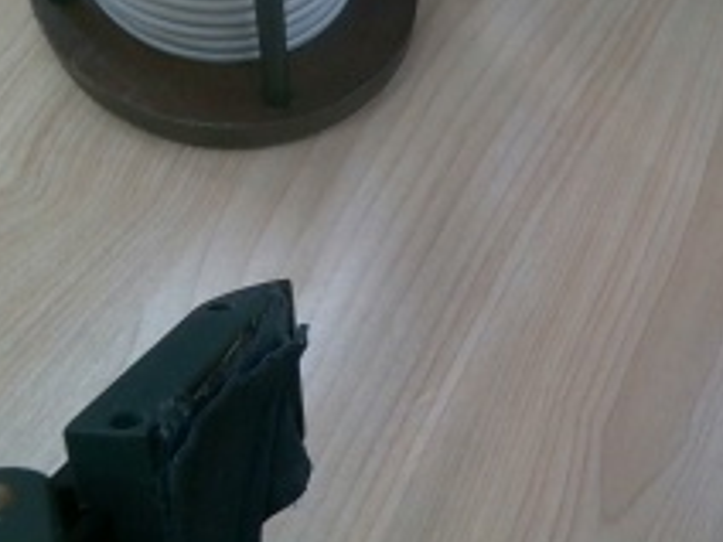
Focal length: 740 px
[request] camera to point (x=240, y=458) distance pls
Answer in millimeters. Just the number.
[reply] 83
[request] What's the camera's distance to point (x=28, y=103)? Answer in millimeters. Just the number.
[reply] 223
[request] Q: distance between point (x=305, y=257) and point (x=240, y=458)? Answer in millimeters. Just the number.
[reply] 126
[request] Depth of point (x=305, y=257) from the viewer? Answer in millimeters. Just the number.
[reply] 207
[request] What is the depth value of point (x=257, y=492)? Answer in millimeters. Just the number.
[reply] 87
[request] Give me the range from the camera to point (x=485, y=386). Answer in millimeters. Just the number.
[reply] 194
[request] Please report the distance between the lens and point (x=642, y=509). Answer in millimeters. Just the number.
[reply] 181
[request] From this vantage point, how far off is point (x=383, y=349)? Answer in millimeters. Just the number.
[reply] 197
